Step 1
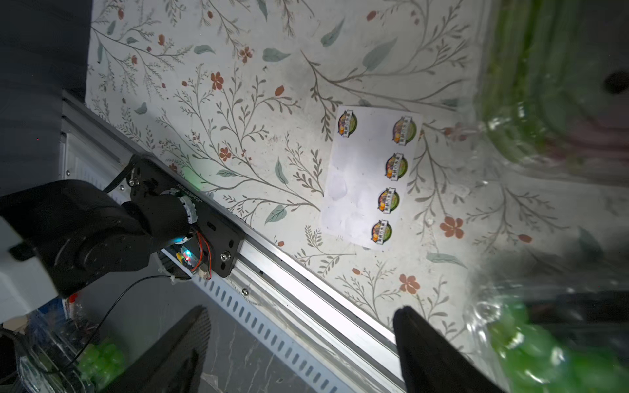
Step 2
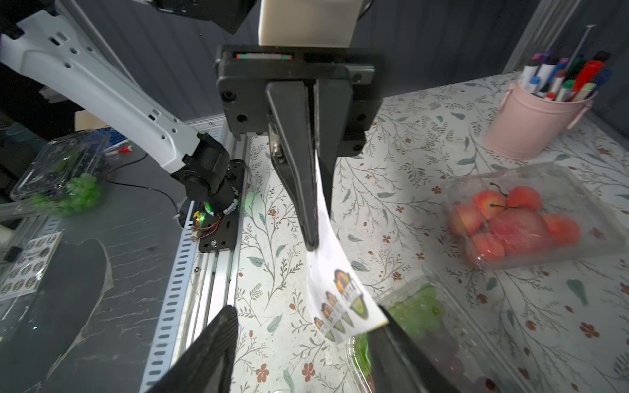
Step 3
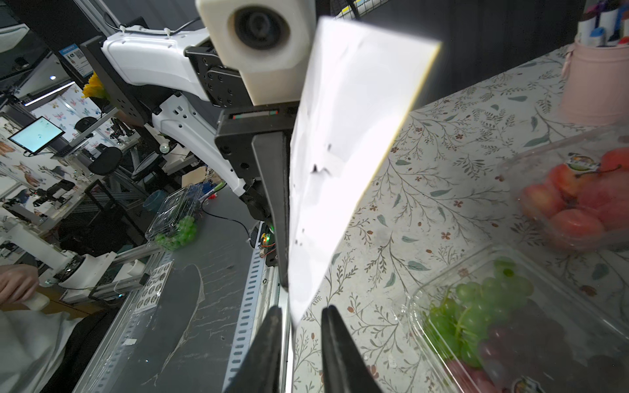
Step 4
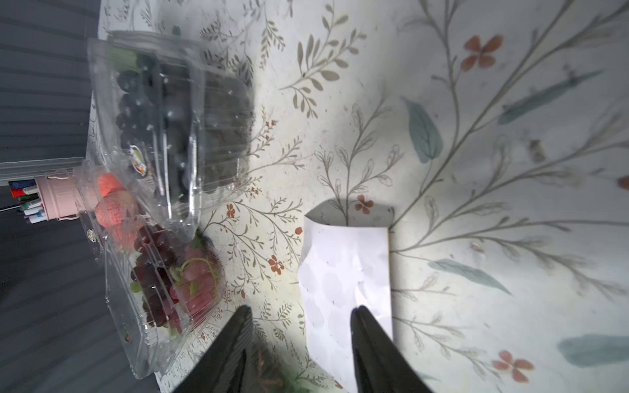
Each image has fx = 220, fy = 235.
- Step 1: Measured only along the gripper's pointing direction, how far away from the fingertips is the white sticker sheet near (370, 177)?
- Around 127 mm
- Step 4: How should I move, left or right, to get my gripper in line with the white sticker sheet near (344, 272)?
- Right
